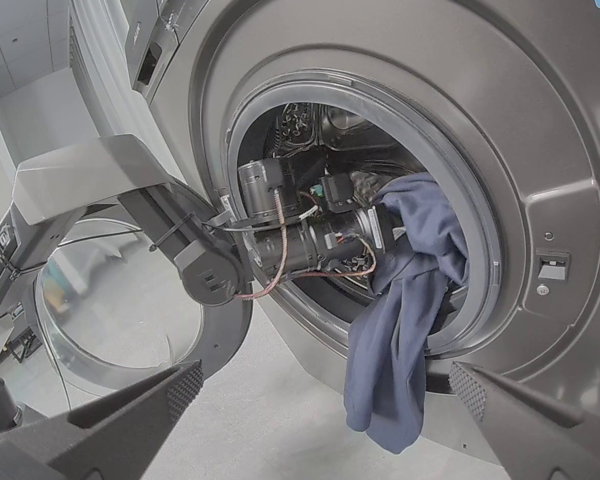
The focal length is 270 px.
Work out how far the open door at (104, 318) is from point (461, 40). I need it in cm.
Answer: 57.6 cm.
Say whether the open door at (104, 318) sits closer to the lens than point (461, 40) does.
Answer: No.
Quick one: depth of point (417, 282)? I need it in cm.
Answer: 25.8 cm.
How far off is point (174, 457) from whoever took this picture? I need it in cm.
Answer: 58.7 cm.
